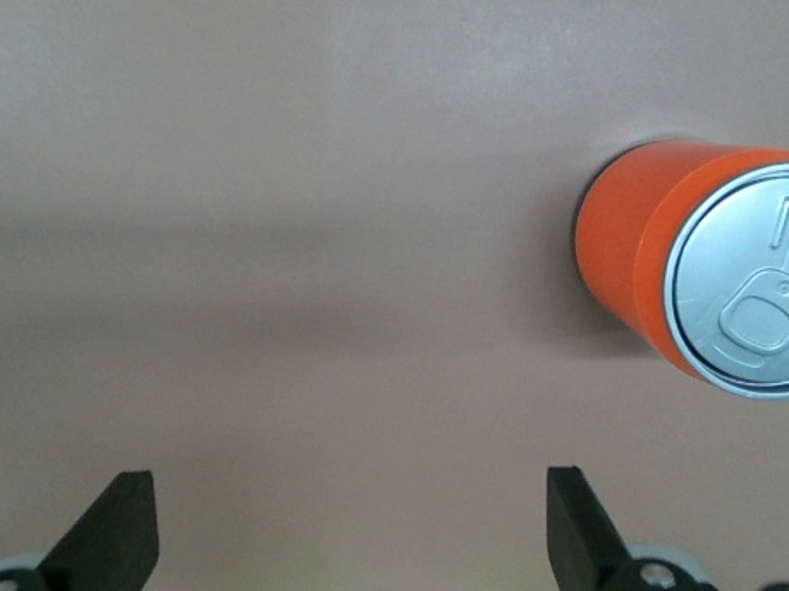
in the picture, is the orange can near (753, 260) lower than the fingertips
no
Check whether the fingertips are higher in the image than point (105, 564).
yes
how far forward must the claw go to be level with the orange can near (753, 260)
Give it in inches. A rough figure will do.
11
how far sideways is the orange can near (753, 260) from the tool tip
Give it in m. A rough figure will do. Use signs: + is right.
0.25
